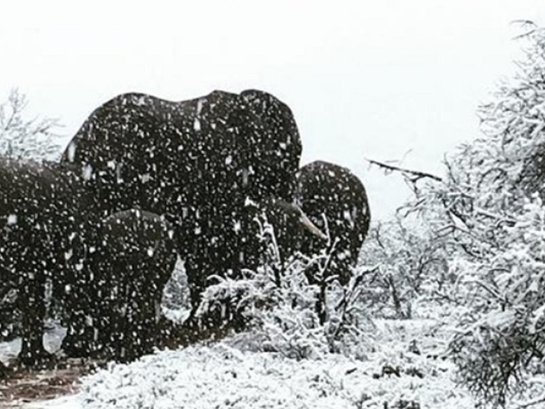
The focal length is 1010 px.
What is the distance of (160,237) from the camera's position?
79.1 ft

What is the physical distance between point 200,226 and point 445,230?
50.9 ft

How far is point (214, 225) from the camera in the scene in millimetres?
27356

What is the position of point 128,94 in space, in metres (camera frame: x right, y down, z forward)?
(-3.73, -2.87, 26.68)

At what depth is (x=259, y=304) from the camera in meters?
25.5

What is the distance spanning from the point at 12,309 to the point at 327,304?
9.38 m

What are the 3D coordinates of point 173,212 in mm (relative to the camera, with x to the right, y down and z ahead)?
(-2610, 212, 27019)

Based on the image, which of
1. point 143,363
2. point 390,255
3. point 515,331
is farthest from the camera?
point 390,255

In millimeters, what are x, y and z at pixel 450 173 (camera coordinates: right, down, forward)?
(2453, -429, 13689)

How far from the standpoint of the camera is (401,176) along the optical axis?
1352cm

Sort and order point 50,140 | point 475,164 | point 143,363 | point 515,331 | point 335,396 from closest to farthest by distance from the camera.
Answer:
point 515,331
point 475,164
point 335,396
point 143,363
point 50,140

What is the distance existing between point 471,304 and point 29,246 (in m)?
14.8

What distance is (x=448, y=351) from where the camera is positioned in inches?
424

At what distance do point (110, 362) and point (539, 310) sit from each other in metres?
14.1

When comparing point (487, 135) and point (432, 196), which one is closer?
point (487, 135)

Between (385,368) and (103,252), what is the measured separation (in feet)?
30.1

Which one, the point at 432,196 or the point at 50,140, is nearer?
the point at 432,196

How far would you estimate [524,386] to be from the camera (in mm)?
10560

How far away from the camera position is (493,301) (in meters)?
10.1

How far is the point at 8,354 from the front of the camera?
86.9 feet

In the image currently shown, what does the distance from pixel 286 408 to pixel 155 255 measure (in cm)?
1077

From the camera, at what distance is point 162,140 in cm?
2665

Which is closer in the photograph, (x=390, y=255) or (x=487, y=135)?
(x=487, y=135)
